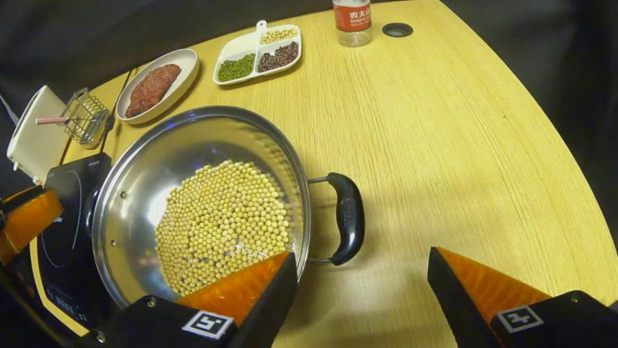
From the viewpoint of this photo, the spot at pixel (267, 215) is 28.3 centimeters away.
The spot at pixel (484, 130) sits 25.9 centimeters from the camera.
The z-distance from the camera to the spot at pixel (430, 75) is 32.2 centimeters.
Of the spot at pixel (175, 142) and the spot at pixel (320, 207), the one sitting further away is the spot at pixel (175, 142).
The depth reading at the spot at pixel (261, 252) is 26.3 centimeters.
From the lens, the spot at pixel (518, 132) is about 24.3 centimeters away.
